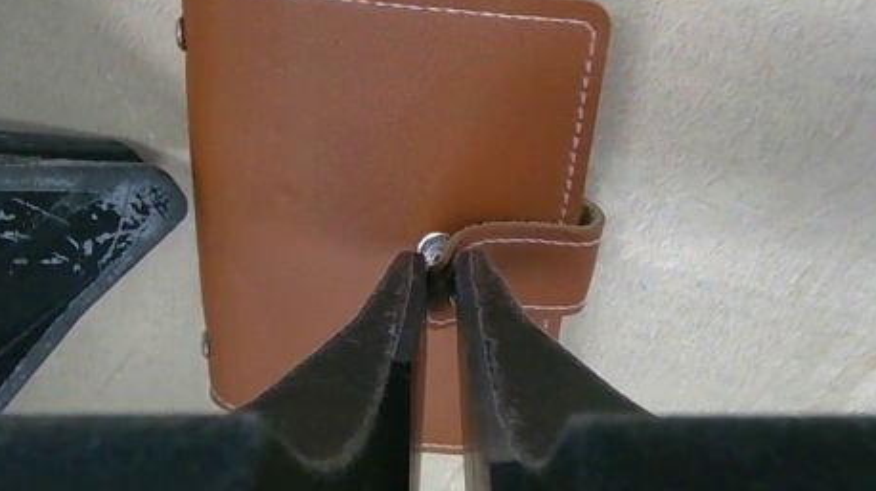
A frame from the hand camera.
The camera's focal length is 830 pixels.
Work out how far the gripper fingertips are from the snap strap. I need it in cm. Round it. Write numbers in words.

Two centimetres

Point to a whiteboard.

No whiteboard in this image

